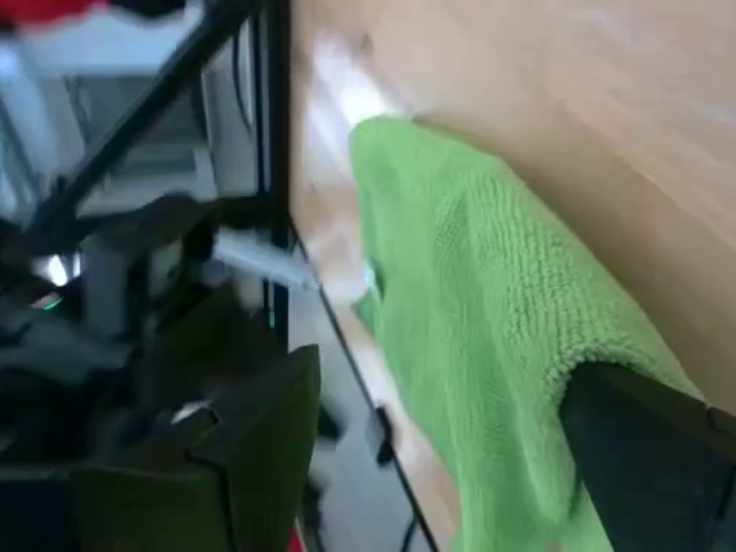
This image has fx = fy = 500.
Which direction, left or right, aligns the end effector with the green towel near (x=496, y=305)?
right

